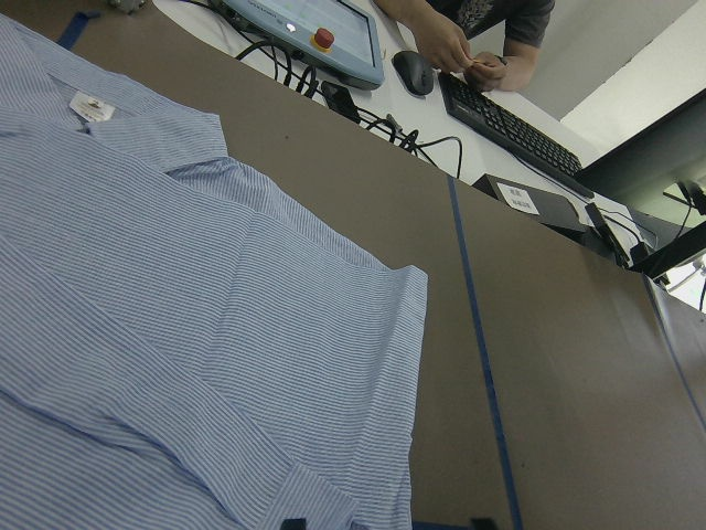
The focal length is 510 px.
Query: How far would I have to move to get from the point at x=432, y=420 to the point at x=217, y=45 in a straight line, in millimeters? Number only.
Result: 545
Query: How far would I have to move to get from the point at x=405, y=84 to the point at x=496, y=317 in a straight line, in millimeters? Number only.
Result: 586
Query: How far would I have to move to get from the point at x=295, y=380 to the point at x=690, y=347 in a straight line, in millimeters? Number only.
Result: 731
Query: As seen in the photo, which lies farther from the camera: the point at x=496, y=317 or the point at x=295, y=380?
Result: point at x=496, y=317
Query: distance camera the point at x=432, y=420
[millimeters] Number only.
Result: 391
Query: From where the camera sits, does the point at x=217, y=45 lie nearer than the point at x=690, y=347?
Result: Yep
